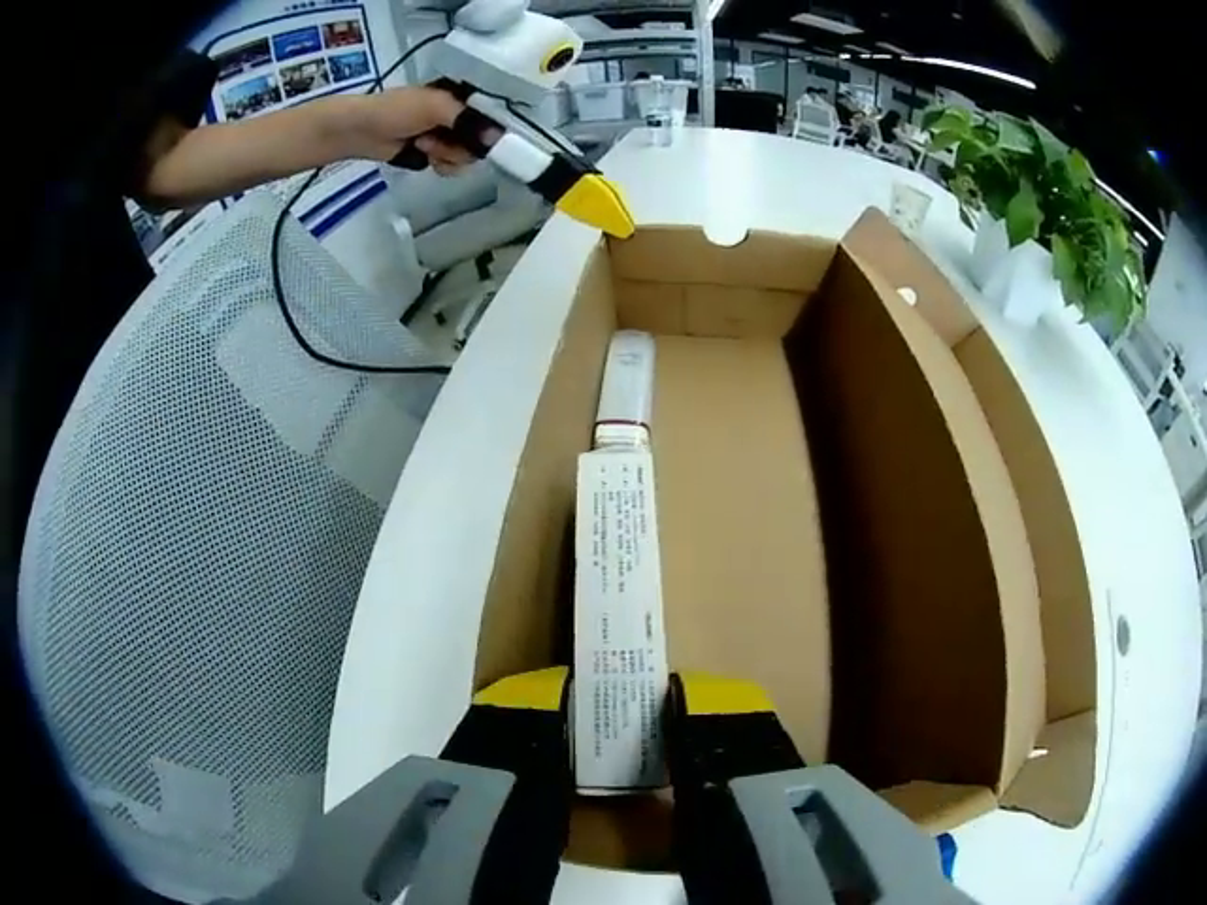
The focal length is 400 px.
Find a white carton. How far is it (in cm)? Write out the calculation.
Location: (617, 570)
Opposite edges: (576, 621), (662, 621)
Span in pixels = 662 - 576 = 86 px
Actual span ~ 2.5 cm
Depth = focal length * actual span / span in pixels = 400 * 2.5 / 86 = 11.6 cm
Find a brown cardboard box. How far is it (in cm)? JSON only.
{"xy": [870, 532], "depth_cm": 16.5}
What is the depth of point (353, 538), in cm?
23.4
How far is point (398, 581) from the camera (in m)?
0.19
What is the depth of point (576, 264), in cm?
35.3
